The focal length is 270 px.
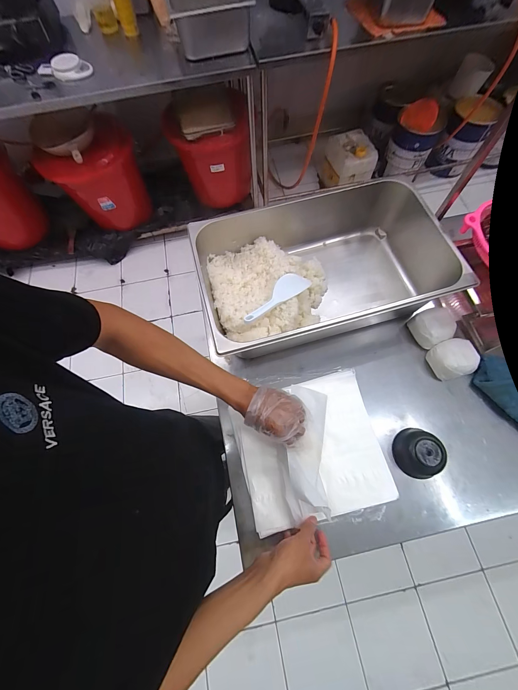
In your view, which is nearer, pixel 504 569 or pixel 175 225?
pixel 504 569

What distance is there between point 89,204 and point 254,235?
1.433 m

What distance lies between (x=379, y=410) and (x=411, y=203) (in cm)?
48.2

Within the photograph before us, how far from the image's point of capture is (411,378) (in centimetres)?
60.4

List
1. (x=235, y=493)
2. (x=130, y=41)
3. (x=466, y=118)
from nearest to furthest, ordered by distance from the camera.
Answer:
1. (x=235, y=493)
2. (x=130, y=41)
3. (x=466, y=118)

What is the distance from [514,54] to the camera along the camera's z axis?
1.291 metres

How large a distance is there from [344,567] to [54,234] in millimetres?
2550

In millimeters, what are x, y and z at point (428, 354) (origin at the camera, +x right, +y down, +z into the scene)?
(383, 22, 613)

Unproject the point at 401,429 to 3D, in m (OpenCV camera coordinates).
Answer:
(0.295, 0.175, 0.561)

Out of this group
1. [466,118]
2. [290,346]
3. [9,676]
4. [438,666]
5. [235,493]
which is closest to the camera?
[9,676]

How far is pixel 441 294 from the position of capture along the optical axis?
519mm

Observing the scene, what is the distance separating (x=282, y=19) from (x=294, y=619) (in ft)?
8.257

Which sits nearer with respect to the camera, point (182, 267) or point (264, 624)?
point (264, 624)

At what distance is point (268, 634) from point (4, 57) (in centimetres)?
265.5

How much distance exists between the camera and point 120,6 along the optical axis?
3.987 ft

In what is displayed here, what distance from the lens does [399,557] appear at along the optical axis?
4.002ft

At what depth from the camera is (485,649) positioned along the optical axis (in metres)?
1.070

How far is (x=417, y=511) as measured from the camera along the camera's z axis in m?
0.508

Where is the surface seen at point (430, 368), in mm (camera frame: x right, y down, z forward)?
(387, 53, 611)

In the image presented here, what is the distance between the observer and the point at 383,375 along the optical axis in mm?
606

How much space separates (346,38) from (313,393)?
5.326ft

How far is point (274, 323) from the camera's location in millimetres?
591

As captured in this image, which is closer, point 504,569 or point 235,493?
point 235,493
